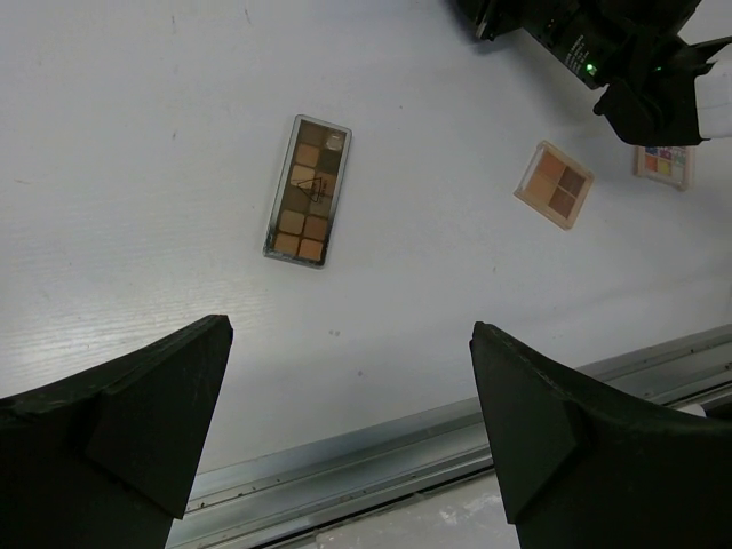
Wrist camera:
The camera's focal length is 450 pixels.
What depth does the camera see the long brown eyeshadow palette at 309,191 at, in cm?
Roughly 38.5 cm
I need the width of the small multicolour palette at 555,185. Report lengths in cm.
Roughly 6.9 cm
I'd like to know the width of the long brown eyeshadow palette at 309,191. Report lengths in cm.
Roughly 5.1 cm
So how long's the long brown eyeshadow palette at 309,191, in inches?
Roughly 5.1 in
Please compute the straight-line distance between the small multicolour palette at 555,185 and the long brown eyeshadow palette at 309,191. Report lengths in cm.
Roughly 25.0 cm
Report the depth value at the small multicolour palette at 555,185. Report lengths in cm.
Roughly 45.3 cm
